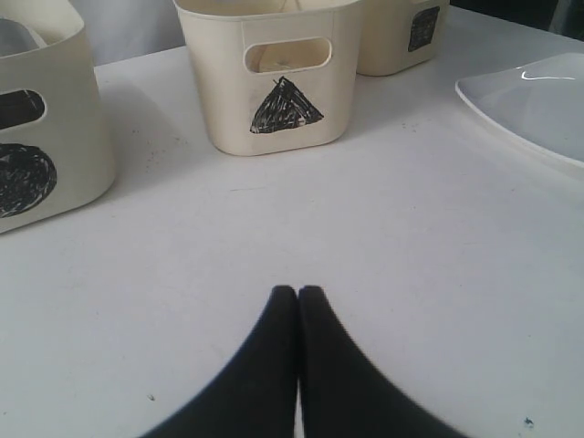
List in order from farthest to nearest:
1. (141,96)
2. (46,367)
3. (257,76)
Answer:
(141,96) → (257,76) → (46,367)

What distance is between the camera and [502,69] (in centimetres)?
64.8

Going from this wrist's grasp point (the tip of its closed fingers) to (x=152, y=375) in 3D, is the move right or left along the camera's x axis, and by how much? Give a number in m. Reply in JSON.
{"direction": "left", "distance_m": 0.083}

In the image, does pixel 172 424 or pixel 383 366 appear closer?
pixel 172 424

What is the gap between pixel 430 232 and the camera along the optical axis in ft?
1.21

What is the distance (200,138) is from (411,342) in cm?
32.8

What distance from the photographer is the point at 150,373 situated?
0.27 meters

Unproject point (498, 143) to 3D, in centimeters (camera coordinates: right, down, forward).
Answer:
(22.2, -5.8, 48.1)

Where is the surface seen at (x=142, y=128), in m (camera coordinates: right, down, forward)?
(-0.173, -0.082, 0.529)

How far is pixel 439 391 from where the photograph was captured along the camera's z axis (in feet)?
0.84

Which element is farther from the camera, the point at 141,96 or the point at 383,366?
the point at 141,96

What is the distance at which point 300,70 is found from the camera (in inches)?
16.40

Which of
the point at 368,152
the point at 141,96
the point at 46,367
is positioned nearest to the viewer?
the point at 46,367

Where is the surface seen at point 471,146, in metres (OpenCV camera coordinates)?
(0.192, -0.055, 0.477)

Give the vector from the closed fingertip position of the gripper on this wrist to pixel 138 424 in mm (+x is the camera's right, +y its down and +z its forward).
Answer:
(-83, 90, 125)

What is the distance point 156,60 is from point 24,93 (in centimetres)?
41.2

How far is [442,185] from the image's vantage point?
42.1 cm

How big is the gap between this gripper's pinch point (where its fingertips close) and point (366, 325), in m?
0.19

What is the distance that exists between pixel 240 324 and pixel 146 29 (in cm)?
59.7

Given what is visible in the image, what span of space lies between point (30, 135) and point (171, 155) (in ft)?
0.51

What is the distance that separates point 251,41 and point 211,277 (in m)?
0.20

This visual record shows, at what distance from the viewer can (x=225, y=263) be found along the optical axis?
0.34 m

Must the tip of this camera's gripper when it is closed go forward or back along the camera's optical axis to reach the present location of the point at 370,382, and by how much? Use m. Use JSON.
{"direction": "back", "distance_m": 0.046}

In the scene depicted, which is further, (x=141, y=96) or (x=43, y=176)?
(x=141, y=96)

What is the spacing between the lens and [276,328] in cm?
9.2

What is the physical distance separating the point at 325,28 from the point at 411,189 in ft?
0.54

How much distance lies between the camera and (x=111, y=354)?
281 millimetres
